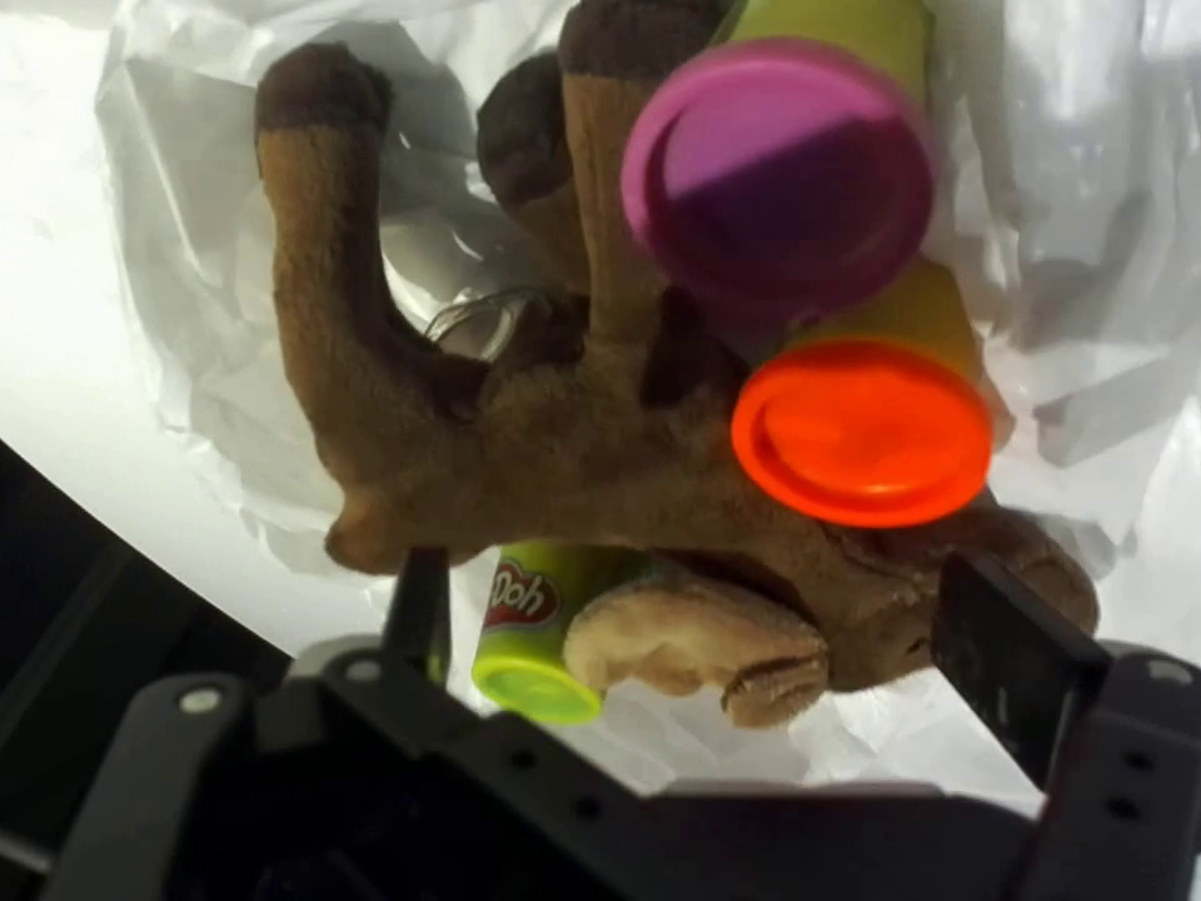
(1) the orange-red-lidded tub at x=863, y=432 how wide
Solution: Approximately 4.8 cm.
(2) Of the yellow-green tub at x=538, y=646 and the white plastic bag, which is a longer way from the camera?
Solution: It's the yellow-green tub.
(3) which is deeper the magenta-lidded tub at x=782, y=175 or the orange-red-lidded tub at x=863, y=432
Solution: The more distant is the orange-red-lidded tub.
